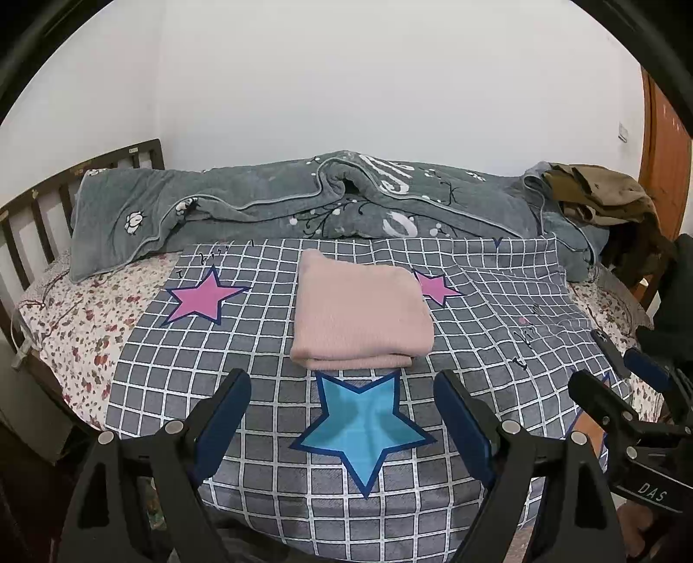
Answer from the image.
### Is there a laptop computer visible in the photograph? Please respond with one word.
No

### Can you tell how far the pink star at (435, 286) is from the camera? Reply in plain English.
It's roughly 538 millimeters from the lens.

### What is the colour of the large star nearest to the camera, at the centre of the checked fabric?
The large star is light blue with a dark blue border.

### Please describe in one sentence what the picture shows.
The picture shows a folded pink textile item lying on a bed covered with a checked sheet decorated with stars, with a bunched grey blanket behind it and black gripper fingers in the foreground.

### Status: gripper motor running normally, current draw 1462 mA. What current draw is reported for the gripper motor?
The reported current draw is 1462 mA.

